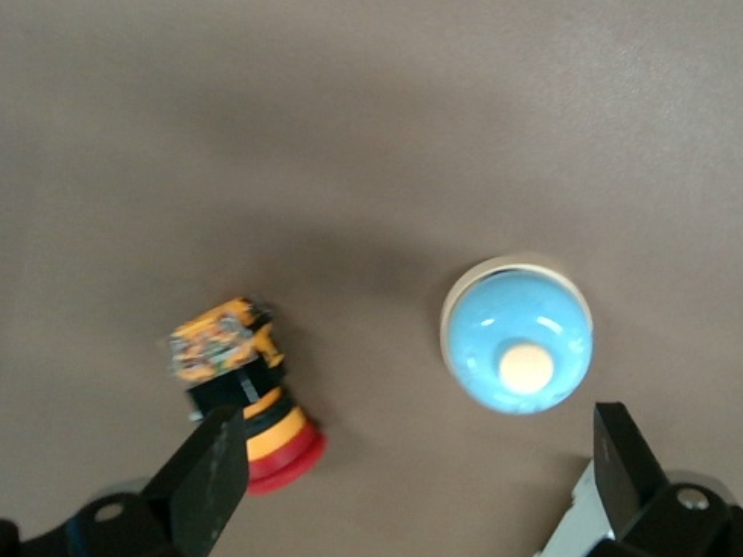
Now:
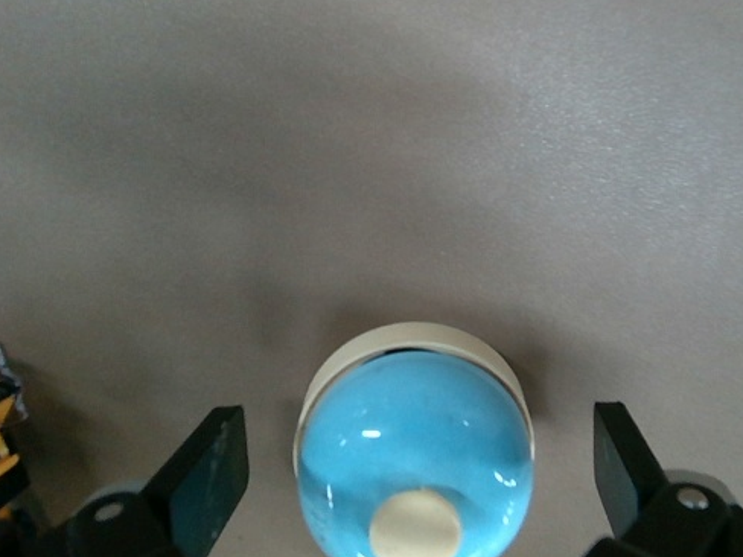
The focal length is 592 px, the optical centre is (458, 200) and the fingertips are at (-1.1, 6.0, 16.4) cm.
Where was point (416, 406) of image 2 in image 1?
[516, 301]
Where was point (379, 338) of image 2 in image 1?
[486, 266]
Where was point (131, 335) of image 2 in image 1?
[332, 280]
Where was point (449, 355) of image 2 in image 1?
[531, 272]
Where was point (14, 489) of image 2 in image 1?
[280, 375]
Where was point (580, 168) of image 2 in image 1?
[603, 146]
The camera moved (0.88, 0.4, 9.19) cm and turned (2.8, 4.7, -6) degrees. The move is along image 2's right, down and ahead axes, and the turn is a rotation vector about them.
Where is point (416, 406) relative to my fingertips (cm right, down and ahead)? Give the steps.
Same point in image 1: (516, 301)
Lens distortion: small
Corrected for the turn = (516, 301) rotated by (-2.8, -4.7, 6) degrees = (455, 334)
Parallax in y = 334 - 406 = -72 px
Pixels from centre = 334 - 200 = 134 px
Depth = (focal length × move down - pixels from centre × move ahead) / parallax = (592 × 0.4 - 134 × 9.19) / (-72) = (236.8 - 1231.46) / (-72) = -994.66 / (-72) = 13.8 cm
Right of the camera = (x - centre x) × depth / focal length = (416 - 458) × 13.8 / 592 = -1.0 cm
Down from the camera = (y - centre y) × depth / focal length = (406 - 200) × 13.8 / 592 = 4.8 cm
From the fingertips = (right, down, depth) - fingertips = (-1.0, 4.8, 13.8) - (-1.1, 6.0, 16.4) = (0.1, -1.2, -2.6) cm
Between the fingers? maybe
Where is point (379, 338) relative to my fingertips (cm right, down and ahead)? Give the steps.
Same point in image 1: (486, 266)
Lens distortion: small
Corrected for the turn = (486, 266) rotated by (-2.8, -4.7, 6) degrees = (429, 295)
Parallax in x = 429 - 379 = 50 px
Pixels from centre = 429 - 458 = -29 px
Depth = (focal length × move right - pixels from centre × move ahead) / parallax = (592 × 0.88 - (-29) × 9.19) / 50 = (520.96 - (-266.51)) / 50 = 787.47 / 50 = 15.7 cm
Right of the camera = (x - centre x) × depth / focal length = (379 - 458) × 15.7 / 592 = -2.1 cm
Down from the camera = (y - centre y) × depth / focal length = (338 - 200) × 15.7 / 592 = 3.7 cm
From the fingertips = (right, down, depth) - fingertips = (-2.1, 3.7, 15.7) - (-1.1, 6.0, 16.4) = (-1.0, -2.3, -0.7) cm
Between the fingers? no
